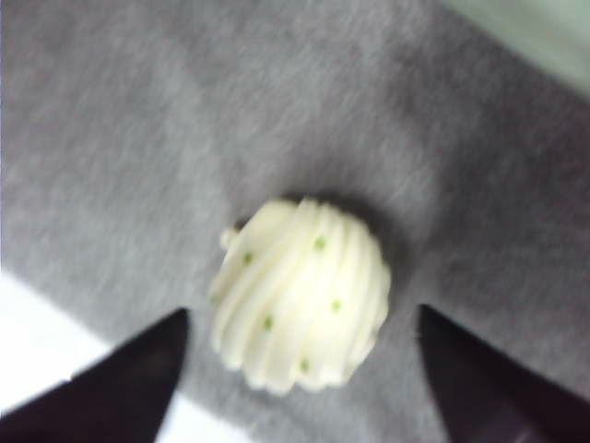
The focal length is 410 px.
**Question:** Check whether the ridged bun measures more than 30mm from side to side. True or false?
**Answer:** true

**Question:** What distance separates the ridged bun from the camera? Use millimetres. Leave out the unit.
**Answer:** 109

